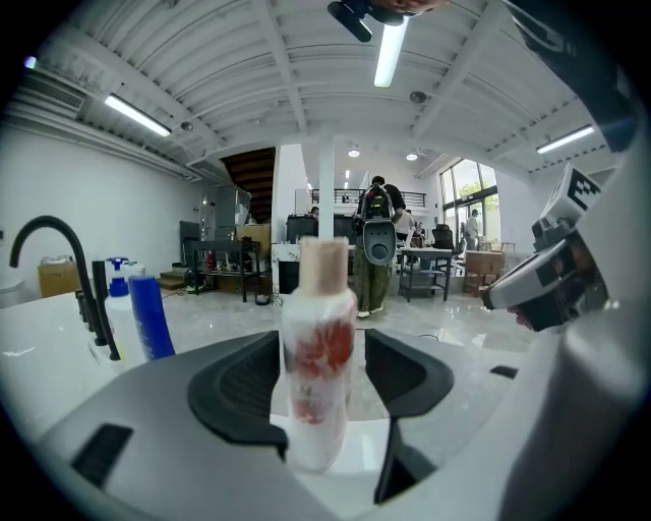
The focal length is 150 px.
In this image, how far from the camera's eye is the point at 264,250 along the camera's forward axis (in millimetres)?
2492

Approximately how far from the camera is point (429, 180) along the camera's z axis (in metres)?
5.054

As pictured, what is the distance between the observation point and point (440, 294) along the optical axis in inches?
91.67

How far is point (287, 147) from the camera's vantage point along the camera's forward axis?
2834mm

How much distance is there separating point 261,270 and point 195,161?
9.153ft

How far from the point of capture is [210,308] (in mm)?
1617

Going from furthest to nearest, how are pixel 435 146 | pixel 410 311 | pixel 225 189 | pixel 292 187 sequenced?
1. pixel 292 187
2. pixel 225 189
3. pixel 435 146
4. pixel 410 311

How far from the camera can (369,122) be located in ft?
6.839

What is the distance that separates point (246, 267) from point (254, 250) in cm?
68.5

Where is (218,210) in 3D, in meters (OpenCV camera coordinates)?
(-2.194, -0.994, 2.697)

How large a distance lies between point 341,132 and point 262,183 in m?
2.222

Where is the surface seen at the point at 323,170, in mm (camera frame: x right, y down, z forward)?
(-23, -1399, 2236)

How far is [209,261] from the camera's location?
2827mm

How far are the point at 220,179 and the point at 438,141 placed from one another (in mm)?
5038

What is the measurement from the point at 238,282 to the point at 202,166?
2.916 metres

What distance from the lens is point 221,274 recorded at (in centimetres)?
205.1

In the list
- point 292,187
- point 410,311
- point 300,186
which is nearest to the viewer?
point 410,311

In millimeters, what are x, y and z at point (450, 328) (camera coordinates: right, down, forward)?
(1288, 721, 1250)

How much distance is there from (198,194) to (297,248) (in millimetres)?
3940

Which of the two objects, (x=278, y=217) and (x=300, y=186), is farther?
(x=300, y=186)

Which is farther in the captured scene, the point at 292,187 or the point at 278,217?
the point at 292,187

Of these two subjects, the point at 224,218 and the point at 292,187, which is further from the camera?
the point at 292,187

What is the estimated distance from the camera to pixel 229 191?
104.72 inches
